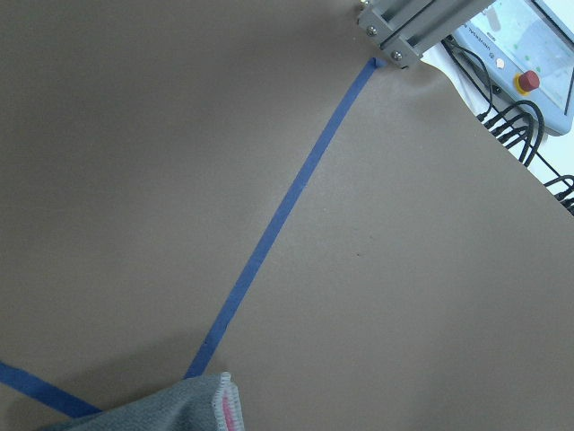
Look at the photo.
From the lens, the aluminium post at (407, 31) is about 368mm away.
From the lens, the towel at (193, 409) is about 240mm away.
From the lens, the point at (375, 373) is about 333mm away.
